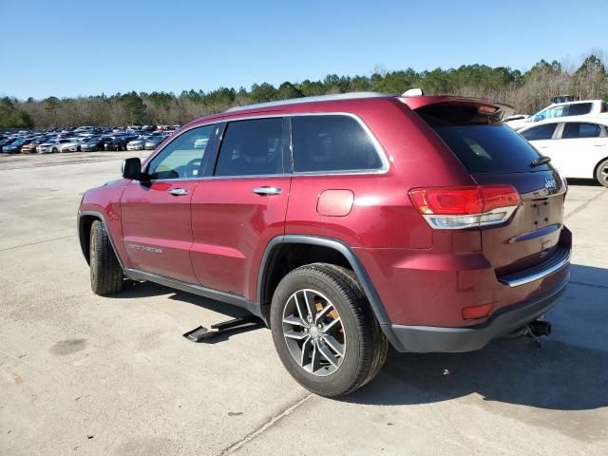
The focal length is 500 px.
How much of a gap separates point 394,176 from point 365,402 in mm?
1379

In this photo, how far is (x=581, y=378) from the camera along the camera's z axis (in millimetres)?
3219

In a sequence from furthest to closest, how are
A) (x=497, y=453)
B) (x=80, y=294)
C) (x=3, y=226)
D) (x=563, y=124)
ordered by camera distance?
1. (x=563, y=124)
2. (x=3, y=226)
3. (x=80, y=294)
4. (x=497, y=453)

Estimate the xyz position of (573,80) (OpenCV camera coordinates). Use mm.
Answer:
(30461, -16708, 56781)

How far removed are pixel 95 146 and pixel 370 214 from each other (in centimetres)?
5334

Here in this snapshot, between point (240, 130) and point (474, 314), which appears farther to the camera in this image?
point (240, 130)

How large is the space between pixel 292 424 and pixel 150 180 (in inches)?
99.1

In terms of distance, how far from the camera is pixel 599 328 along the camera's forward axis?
3963mm

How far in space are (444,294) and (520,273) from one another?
554 mm

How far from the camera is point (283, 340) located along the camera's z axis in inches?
128

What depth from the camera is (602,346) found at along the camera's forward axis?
366 cm

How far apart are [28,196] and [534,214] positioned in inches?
601

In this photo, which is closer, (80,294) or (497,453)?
(497,453)

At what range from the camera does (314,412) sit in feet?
9.70

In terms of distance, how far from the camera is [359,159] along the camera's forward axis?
9.55 feet

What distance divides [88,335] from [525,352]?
345cm

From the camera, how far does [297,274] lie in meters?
3.08

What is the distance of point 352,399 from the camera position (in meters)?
3.07

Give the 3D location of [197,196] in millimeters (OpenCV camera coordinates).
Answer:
(-813, -242, 3818)

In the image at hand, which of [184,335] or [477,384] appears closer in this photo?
[477,384]

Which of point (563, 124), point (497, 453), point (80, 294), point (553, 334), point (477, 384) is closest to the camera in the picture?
point (497, 453)

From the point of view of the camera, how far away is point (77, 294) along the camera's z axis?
5352 mm

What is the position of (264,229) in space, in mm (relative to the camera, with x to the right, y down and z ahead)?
(-255, 9, 3248)
